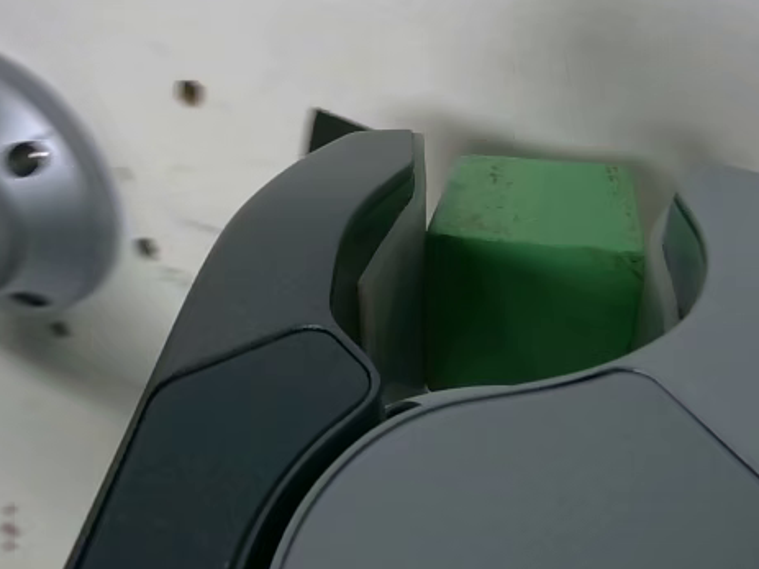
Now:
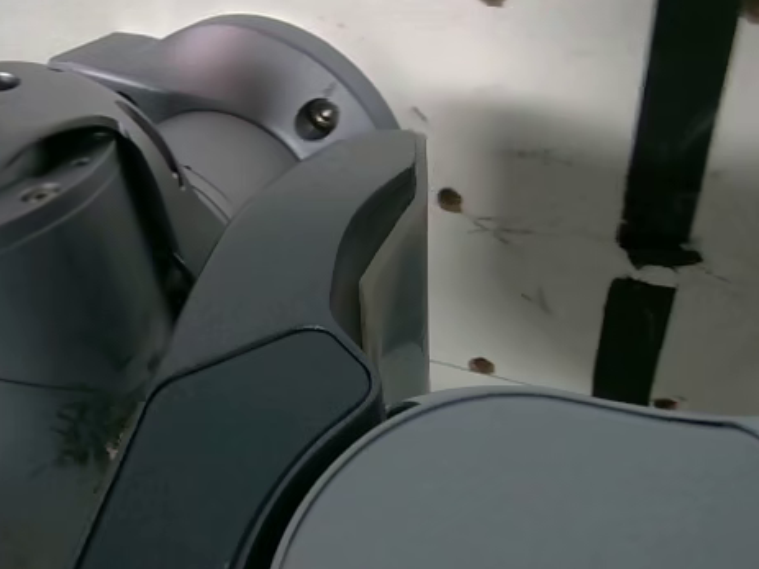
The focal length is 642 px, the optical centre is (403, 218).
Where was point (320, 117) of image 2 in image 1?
[32, 156]
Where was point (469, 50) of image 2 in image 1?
[169, 134]
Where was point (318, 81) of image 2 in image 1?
[37, 124]
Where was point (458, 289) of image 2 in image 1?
[150, 323]
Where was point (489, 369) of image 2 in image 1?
hidden
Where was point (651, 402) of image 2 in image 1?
hidden
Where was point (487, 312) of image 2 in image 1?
hidden
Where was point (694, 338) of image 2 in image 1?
hidden
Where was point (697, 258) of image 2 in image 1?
hidden
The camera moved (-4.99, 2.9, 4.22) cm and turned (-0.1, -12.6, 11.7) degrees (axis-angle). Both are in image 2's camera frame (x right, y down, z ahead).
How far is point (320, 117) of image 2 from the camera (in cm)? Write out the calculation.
In image 1: (32, 156)
Lens distortion: small
Corrected for the turn = (32, 156) rotated by (0.1, 12.6, -11.7) degrees = (196, 217)
Shift in x = 196 - 320 = -124 px
Pixels from centre = 196 - 403 = -207 px
Depth = (focal length · move right - pixels from centre · move ahead) / shift = (642 · (-4.99) - (-207) · 4.22) / (-124) = (-3203.58 - (-873.54)) / (-124) = -2330.04 / (-124) = 18.8 cm
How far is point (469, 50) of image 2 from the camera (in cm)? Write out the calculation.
In image 1: (169, 134)
Lens distortion: small
Corrected for the turn = (169, 134) rotated by (0.1, 12.6, -11.7) degrees = (307, 170)
Shift in x = 307 - 469 = -162 px
Pixels from centre = 307 - 403 = -96 px
Depth = (focal length · move right - pixels from centre · move ahead) / shift = (642 · (-4.99) - (-96) · 4.22) / (-162) = (-3203.58 - (-405.12)) / (-162) = -2798.46 / (-162) = 17.3 cm
